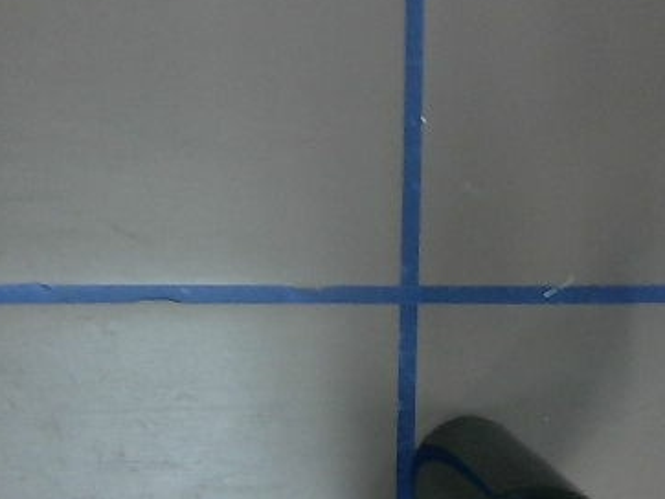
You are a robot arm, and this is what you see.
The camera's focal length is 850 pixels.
[INFO] the spot at pixel <215, 316> depth from viewpoint: 45 centimeters
[INFO] the spot at pixel <215, 316> distance from the spot at pixel <112, 219>: 7 centimeters
[INFO] range to the spot at pixel <384, 437>: 45 centimeters
[INFO] depth at the spot at pixel <127, 0>: 45 centimeters
[INFO] straight-line distance the spot at pixel <517, 382> to the spot at pixel <127, 0>: 28 centimeters
[INFO] the spot at pixel <517, 382> range from camera: 45 centimeters
